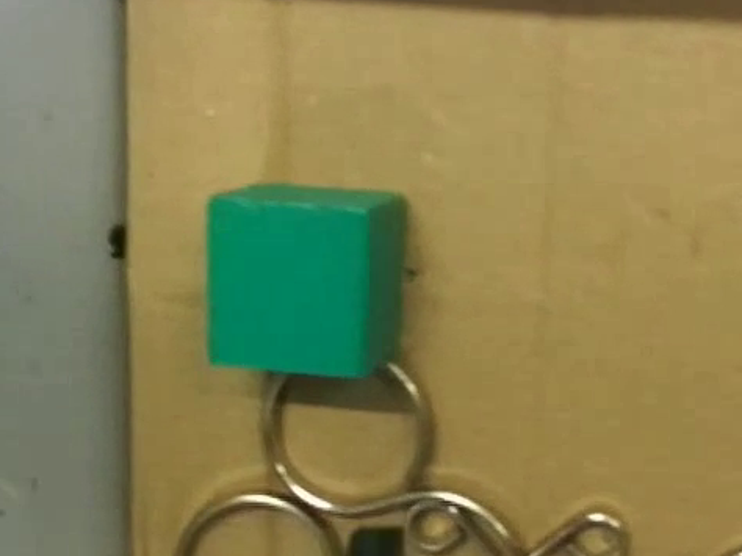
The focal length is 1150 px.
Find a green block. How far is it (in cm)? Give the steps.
Pixel: (307, 245)
Edges: (297, 372), (309, 188)
Apparent size = sqrt((309 - 297)^2 + (372 - 188)^2) = 184 px
Real size ≈ 3.2 cm
Depth = focal length * real size / apparent size = 1150 * 3.2 / 184 = 20.0 cm
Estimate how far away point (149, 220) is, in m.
0.23
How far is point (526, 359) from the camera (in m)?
0.23
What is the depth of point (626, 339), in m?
0.22
